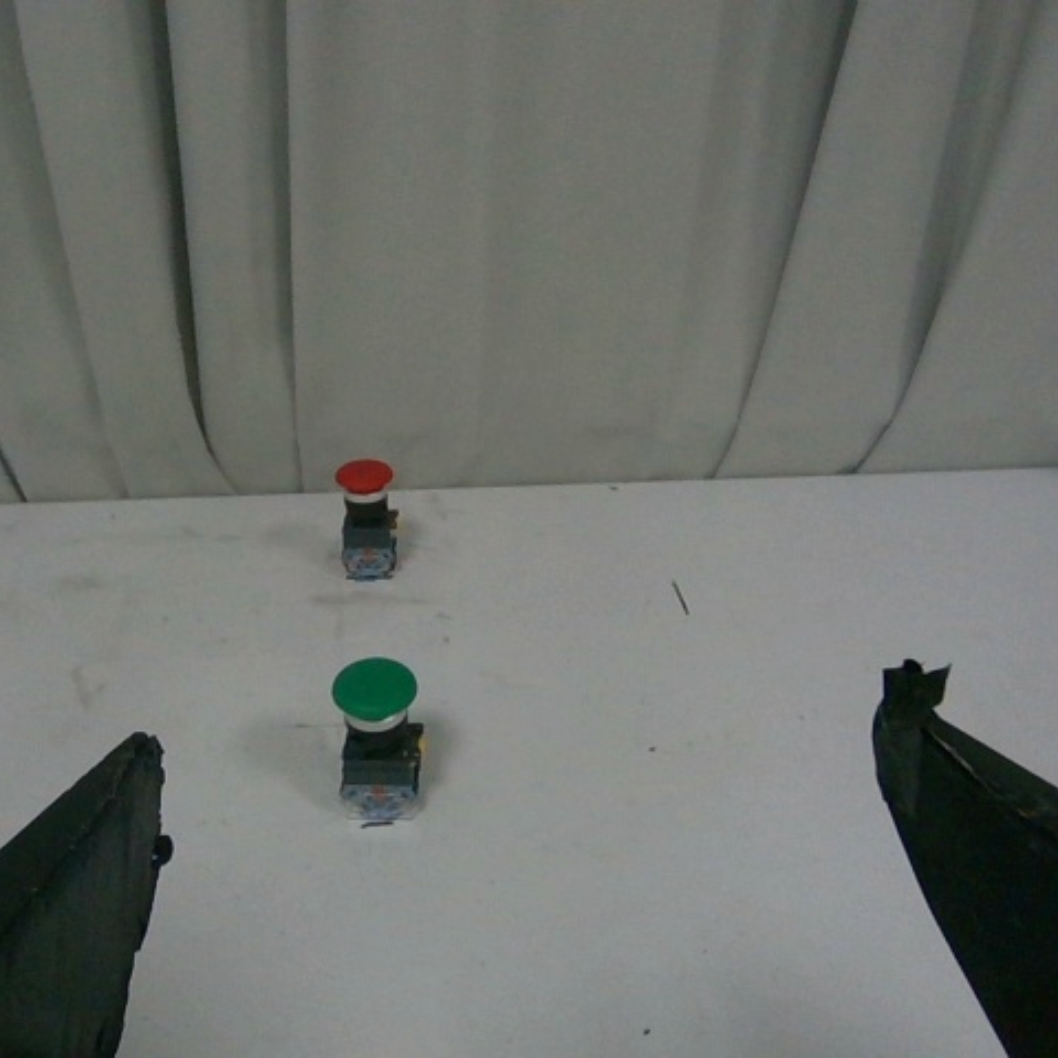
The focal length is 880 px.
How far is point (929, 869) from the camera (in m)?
0.10
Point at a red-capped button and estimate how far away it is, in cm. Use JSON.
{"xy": [362, 474], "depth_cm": 58.0}
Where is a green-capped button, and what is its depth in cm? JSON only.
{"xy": [373, 688], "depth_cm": 39.2}
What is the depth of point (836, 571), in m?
0.60
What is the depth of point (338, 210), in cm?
57.0
